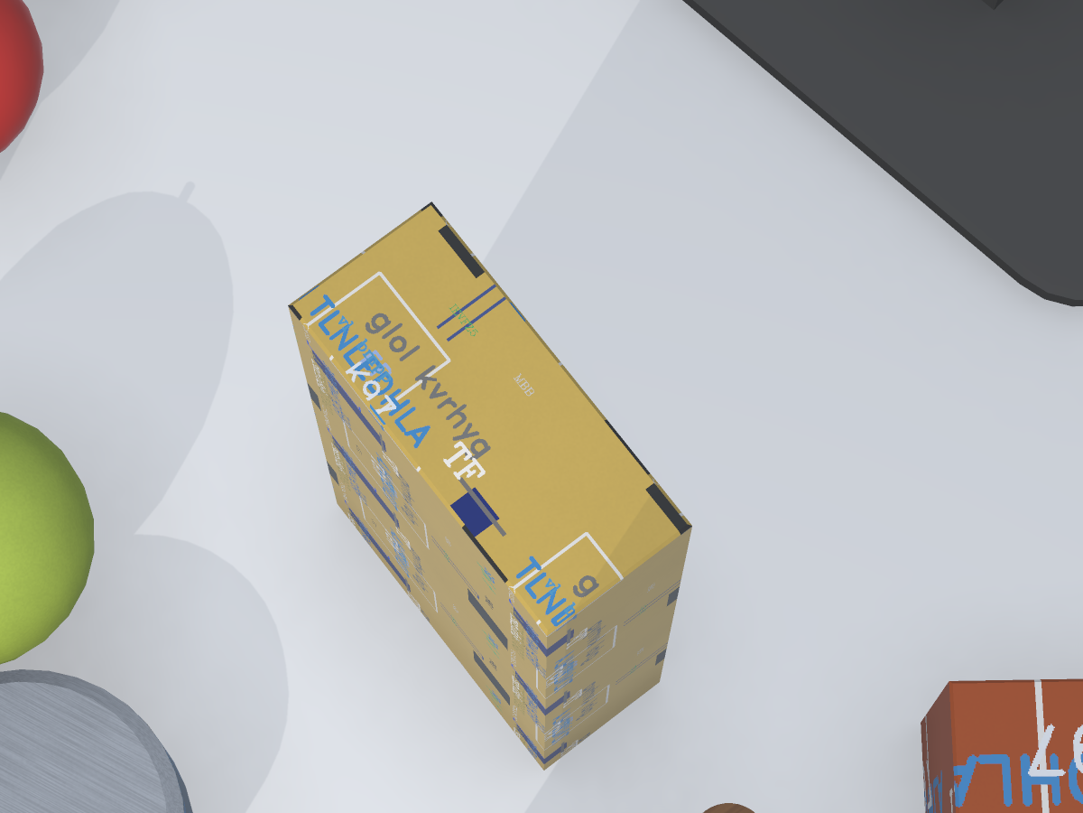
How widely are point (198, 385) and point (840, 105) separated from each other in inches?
7.71

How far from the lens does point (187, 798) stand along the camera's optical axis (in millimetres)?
835

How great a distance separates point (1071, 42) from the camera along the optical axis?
895 mm

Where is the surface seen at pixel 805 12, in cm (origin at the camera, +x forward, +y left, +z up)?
(89.8, -7.5, 11.1)

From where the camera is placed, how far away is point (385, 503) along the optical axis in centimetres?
77.1

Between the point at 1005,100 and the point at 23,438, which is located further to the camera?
the point at 1005,100

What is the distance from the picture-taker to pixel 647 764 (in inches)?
33.47

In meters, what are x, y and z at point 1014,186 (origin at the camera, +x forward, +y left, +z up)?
(0.884, -0.132, 0.061)

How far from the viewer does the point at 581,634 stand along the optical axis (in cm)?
70.3

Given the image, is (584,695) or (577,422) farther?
(584,695)

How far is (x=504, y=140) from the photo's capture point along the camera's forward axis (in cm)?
89.8

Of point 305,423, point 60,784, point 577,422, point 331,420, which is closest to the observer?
point 577,422

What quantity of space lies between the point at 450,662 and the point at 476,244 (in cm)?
11.9

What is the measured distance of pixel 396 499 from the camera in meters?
0.75

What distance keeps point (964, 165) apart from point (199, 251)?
215 millimetres

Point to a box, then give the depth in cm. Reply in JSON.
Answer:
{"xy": [491, 484], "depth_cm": 68.2}

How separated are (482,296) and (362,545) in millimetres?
187

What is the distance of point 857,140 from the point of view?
2.922ft
